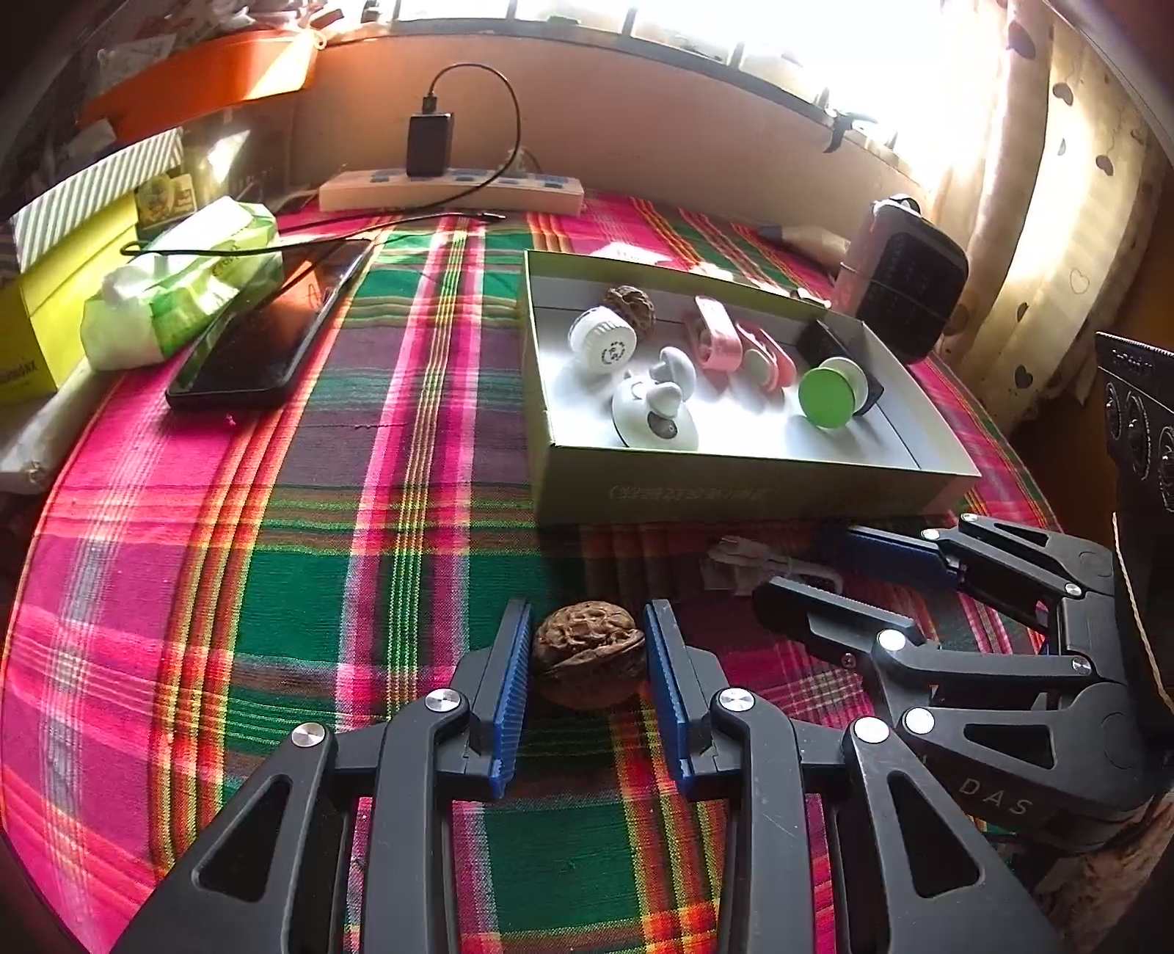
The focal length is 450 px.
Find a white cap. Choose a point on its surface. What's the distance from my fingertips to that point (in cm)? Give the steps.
Where the fingertips would meet: pixel (586, 616), depth ≈ 13.1 cm
White cap: pixel (601, 336), depth ≈ 18.4 cm
Forward = object depth − fingertip depth = 18.4 − 13.1 = 5.3 cm
Right of the fingertips ≈ 0.6 cm
Down from the fingertips ≈ -10.4 cm
Straight-line distance = √(forward² + right² + down²) = √(5.3² + 0.6² + (-10.4)²) = 11.7 cm
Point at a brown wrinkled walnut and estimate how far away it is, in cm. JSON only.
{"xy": [588, 647], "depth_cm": 10.5}
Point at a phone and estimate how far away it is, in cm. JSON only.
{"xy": [250, 352], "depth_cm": 16.2}
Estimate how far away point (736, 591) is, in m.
0.148
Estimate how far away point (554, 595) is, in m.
0.135
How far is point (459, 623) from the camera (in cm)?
12.3
